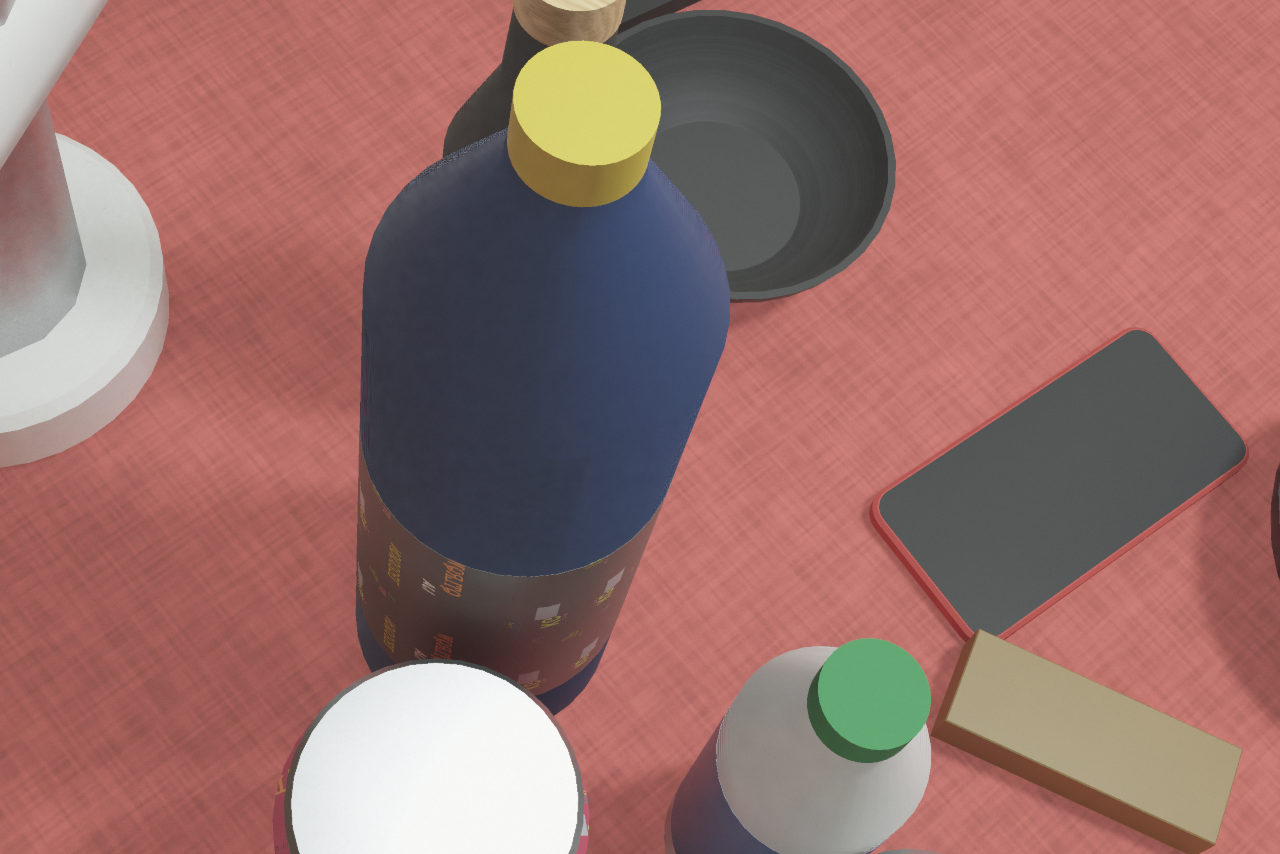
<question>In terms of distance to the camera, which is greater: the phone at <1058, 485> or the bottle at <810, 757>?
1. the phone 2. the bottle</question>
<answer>1</answer>
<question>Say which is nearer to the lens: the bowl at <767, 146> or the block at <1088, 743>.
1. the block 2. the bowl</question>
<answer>1</answer>
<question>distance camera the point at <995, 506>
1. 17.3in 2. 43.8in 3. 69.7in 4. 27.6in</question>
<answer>4</answer>
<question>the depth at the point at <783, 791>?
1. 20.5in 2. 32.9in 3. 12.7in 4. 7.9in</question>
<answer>1</answer>
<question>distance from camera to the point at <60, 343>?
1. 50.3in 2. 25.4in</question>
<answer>2</answer>
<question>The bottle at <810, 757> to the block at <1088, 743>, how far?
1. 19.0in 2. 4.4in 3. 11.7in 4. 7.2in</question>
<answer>4</answer>
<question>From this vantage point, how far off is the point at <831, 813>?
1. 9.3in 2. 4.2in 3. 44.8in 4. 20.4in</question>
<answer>4</answer>
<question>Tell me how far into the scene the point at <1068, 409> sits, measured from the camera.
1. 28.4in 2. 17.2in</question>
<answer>1</answer>
